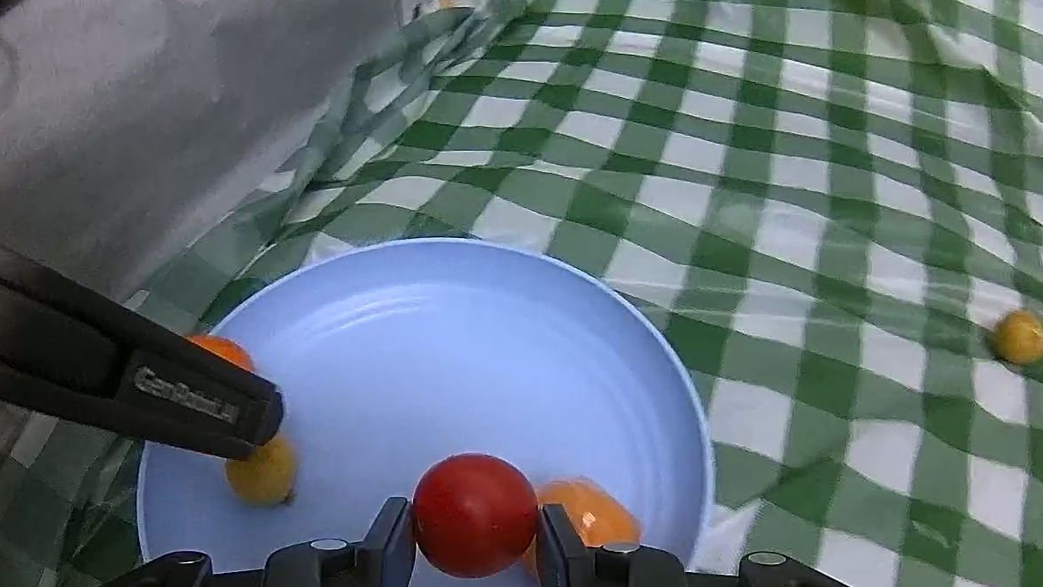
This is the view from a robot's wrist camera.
(1) How wide does the red tomato at <474, 509> measure? Use inches. No need to be exact. Format: JSON
Solution: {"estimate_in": 1}
(2) Give the depth of the light blue plate at <405, 354> relative to the camera. Use inches. No need to be exact. Format: JSON
Solution: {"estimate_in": 10}
(3) How far does the camera sit from the small yellow fruit at <263, 481>? Use inches. No need to be exact. Format: JSON
Solution: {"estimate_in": 8}
(4) How far does the camera sit from the red tomato at <474, 509>? Use inches. No need to be exact. Format: JSON
Solution: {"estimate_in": 5}
